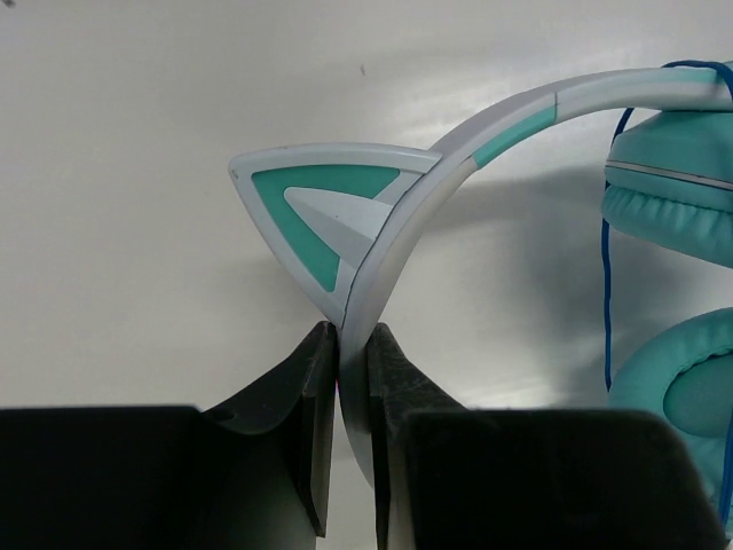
**Compare the depth of the surface at (333, 151) and the surface at (414, 107). Which is farther?**
surface at (414, 107)

**Say the depth of the surface at (30, 219). [millimetres] Digits only.**
227

**Compute the depth of the surface at (315, 346) in camera coordinates. [millimetres] Digits only.**
118

**For this image, determine the depth of the surface at (197, 178). [millimetres] Digits only.**
220

**how far away is the surface at (211, 211) from the camera in this shot
[millimetres] Digits only.**
221

**Work out how far the surface at (315, 346) is from the surface at (133, 122). [millimetres] Digits only.**
173

